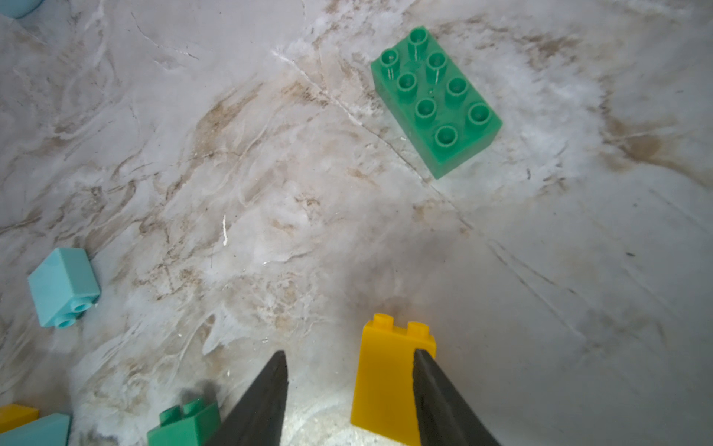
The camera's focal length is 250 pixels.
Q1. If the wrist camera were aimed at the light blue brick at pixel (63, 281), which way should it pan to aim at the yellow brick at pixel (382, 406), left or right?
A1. right

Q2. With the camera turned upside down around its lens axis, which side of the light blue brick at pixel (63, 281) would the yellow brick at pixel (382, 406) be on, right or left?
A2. left

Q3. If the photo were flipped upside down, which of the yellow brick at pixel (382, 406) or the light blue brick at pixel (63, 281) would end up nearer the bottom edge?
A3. the light blue brick

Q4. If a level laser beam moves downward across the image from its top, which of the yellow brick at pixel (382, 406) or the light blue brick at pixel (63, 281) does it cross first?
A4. the light blue brick

